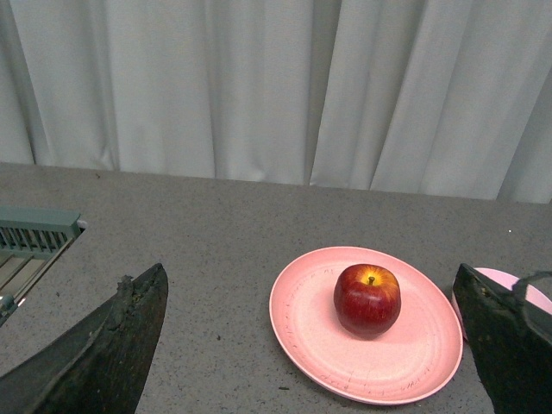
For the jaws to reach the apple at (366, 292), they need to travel 91 mm to the right, 199 mm down and 204 mm forward.
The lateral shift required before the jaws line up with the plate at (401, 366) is 131 mm to the right.
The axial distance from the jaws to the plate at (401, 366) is 165 mm.
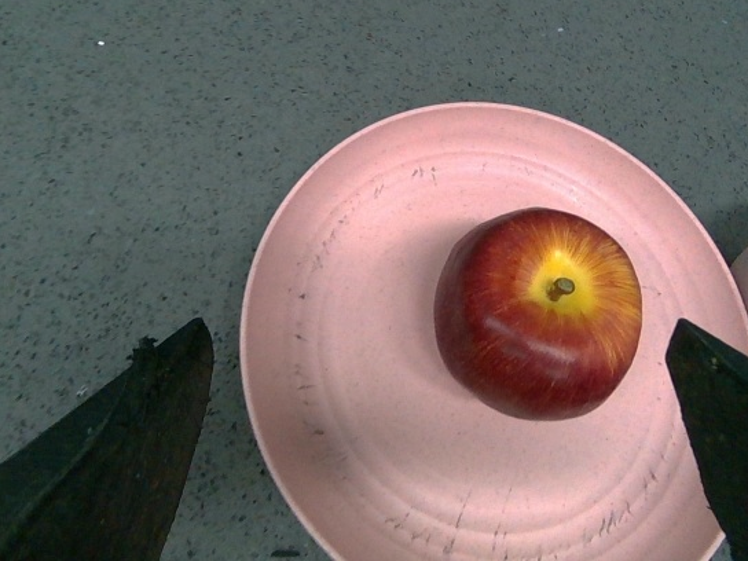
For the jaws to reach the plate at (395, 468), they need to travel 6 mm to the left, 127 mm down and 69 mm forward.
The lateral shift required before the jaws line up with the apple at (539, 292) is 43 mm to the right.
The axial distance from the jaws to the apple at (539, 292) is 75 mm.
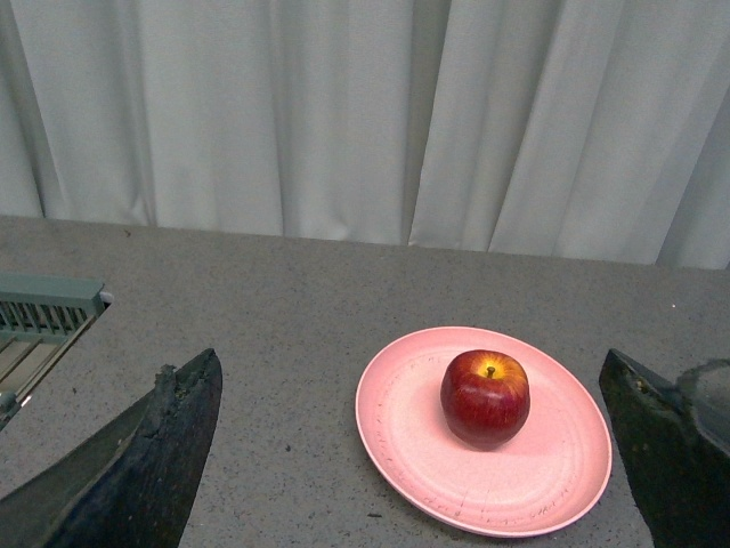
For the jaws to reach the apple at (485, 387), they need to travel 90 mm to the right, 197 mm down and 203 mm forward.
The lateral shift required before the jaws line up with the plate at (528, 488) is 127 mm to the right.
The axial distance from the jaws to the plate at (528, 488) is 162 mm.
